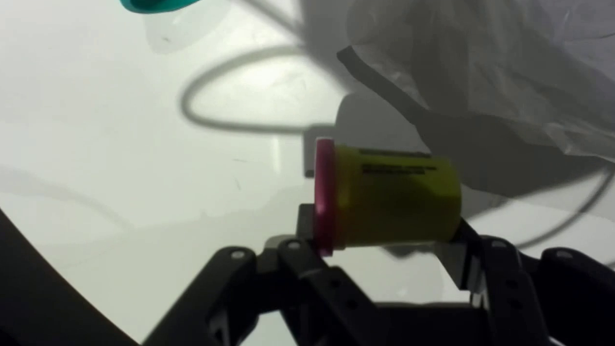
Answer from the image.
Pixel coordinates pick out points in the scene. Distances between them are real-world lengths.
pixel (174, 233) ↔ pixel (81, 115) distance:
9.7 cm
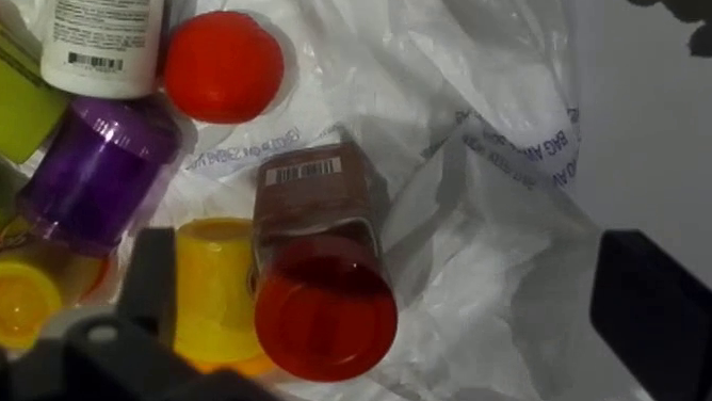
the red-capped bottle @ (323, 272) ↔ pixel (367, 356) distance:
2.9 cm
